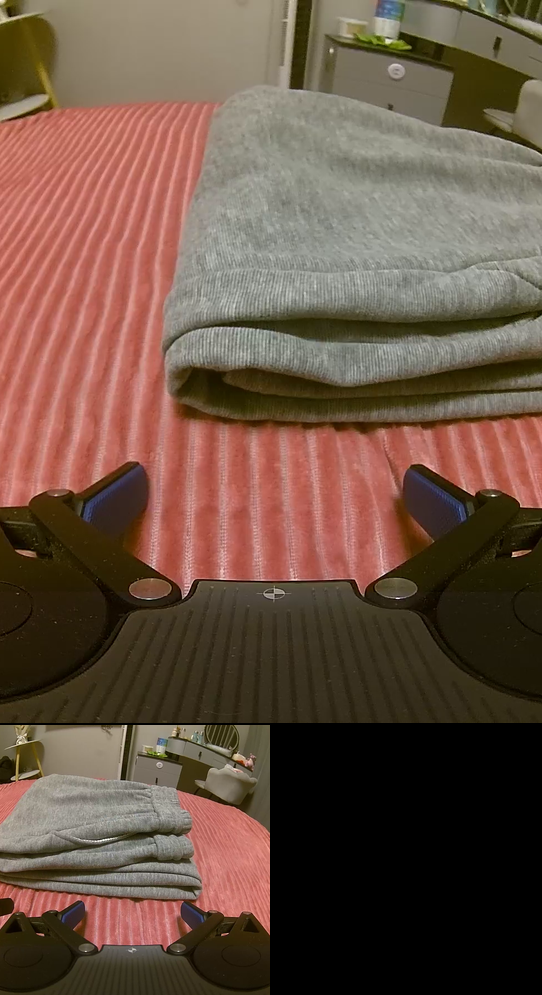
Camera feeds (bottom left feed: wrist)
**Question:** Find the distance between the spot at column 262, row 891 and the white drawstring at column 96, row 839. Measure in centimeters.
**Answer:** 33.7 cm

**Question:** Find the distance between the yellow-legged side table at column 24, row 755 and the pink ribbed bedspread at column 234, row 854. Measure in centimeters.
**Answer:** 266.8 cm

**Question:** Find the distance between the grey chair at column 230, row 783 and the spot at column 175, row 850. Measure in centimeters.
**Answer:** 128.2 cm

**Question:** Find the distance between the grey cabinet at column 157, row 769 and the spot at column 79, row 832. Measure in centimeters.
**Answer:** 136.8 cm

**Question:** Find the distance between the spot at column 205, row 792 and the spot at column 247, row 809. Measure in centimeters.
**Answer:** 50.6 cm

